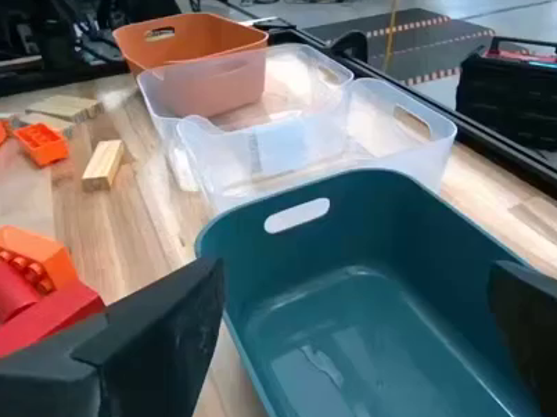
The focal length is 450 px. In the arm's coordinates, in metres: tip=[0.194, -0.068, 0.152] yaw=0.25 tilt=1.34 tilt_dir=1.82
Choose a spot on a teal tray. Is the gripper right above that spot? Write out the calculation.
Teal tray: pixel (360, 320)
Where the gripper would land: below the image
Gap right in the image ≈ 0.009 m
Gap up in the image ≈ 0.125 m
Image right, in the arm's axes = (cos(yaw), sin(yaw)) = (cos(0.25), sin(0.25)) = (0.969, 0.247)
Image up, in the arm's axes = (-sin(yaw), cos(yaw)) = (-0.247, 0.969)
Move = gap right × image right + gap up × image up = 0.009 × (0.969, 0.247) + 0.125 × (-0.247, 0.969) = (-0.022, 0.123) m
New position = tip + move = (0.194, -0.068) + (-0.022, 0.123) = (0.172, 0.055) m
Distance to move = √((-0.022)² + 0.123²) = 0.125 m
Lined up (within 0.02 m)? 0.125 ≥ 0.02, so no
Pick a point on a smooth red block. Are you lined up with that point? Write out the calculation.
Smooth red block: pixel (74, 301)
Where the gripper would land: below the image
Gap right in the image ≈ -0.170 m
Gap up in the image ≈ 0.117 m
Image right, in the arm's axes = (cos(yaw), sin(yaw)) = (cos(0.25), sin(0.25)) = (0.969, 0.247)
Image up, in the arm's axes = (-sin(yaw), cos(yaw)) = (-0.247, 0.969)
Move = gap right × image right + gap up × image up = -0.170 × (0.969, 0.247) + 0.117 × (-0.247, 0.969) = (-0.194, 0.071) m
New position = tip + move = (0.194, -0.068) + (-0.194, 0.071) = (0.000, 0.003) m
Distance to move = √((-0.194)² + 0.071²) = 0.207 m
Lined up (within 0.02 m)? 0.207 ≥ 0.02, so no
